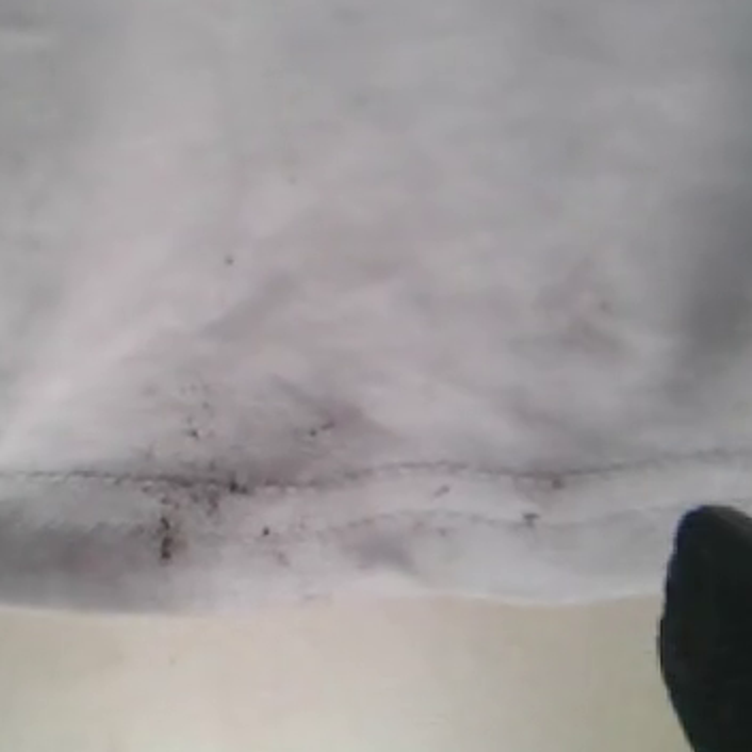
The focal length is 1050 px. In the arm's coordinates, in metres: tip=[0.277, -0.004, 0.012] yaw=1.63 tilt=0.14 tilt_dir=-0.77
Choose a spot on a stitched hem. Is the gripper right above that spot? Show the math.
Stitched hem: pixel (252, 491)
Going straight down, the gripper lands at: (259, 459)
Error right in the picture: about -0.001 m
Error up in the picture: about -0.005 m
Picture right, in the arm's axes = (cos(yaw), sin(yaw)) = (cos(1.63), sin(1.63)) = (-0.059, 0.998)
Picture up, in the arm's axes = (-sin(yaw), cos(yaw)) = (-0.998, -0.059)
Move = error right * picture right + error up * picture up = -0.001 * (-0.059, 0.998) + (-0.005) * (-0.998, -0.059) = (0.005, -0.001) m
Goal = tip + move = (0.277, -0.004) + (0.005, -0.001) = (0.282, -0.005) m
Distance to move = sqrt(0.005^2 + (-0.001)^2) = 0.005 m
Lined up (within 0.02 m)? 0.005 < 0.02, so yes
